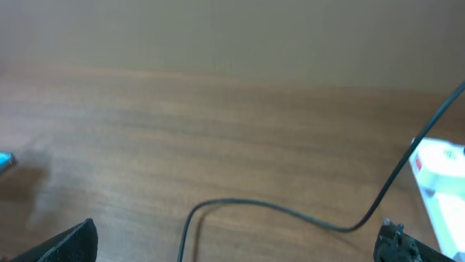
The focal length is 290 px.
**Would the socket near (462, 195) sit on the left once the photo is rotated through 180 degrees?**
yes

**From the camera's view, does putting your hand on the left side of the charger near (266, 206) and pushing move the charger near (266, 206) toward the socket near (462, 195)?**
yes

